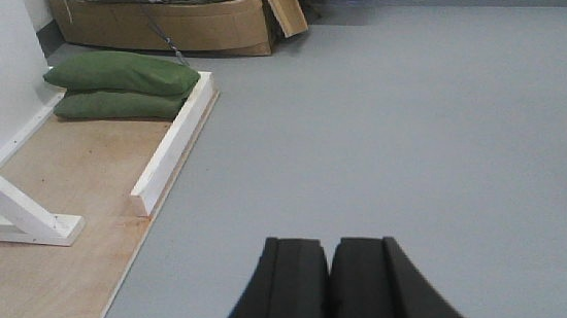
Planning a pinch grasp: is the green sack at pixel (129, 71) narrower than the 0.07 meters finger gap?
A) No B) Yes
A)
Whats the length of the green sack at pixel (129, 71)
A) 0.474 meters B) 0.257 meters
A)
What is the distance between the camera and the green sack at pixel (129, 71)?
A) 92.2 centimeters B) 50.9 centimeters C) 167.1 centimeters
C)
